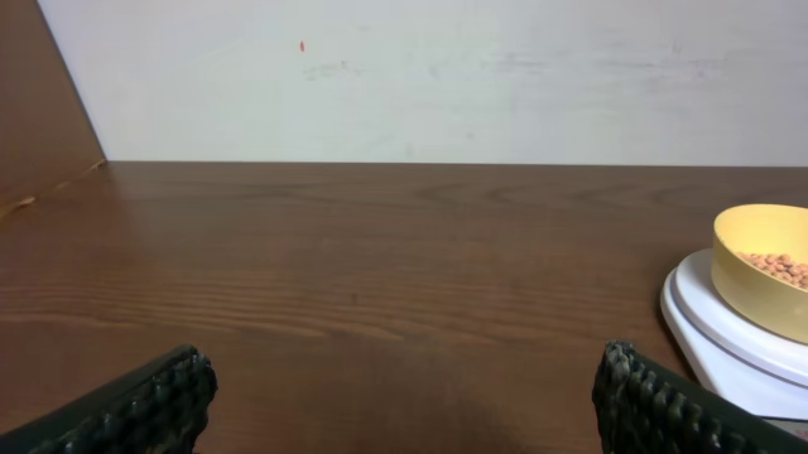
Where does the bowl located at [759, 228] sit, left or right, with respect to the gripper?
right
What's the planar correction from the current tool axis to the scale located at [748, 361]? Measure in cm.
21.8 cm right / 11.8 cm down
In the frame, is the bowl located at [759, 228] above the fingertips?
yes
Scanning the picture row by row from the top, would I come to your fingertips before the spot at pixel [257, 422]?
yes
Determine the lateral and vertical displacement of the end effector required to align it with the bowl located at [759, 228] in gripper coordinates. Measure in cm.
27.3 cm right / 6.7 cm down
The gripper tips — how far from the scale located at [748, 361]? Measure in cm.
about 27.7 cm
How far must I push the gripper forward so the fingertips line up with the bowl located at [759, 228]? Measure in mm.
about 213 mm
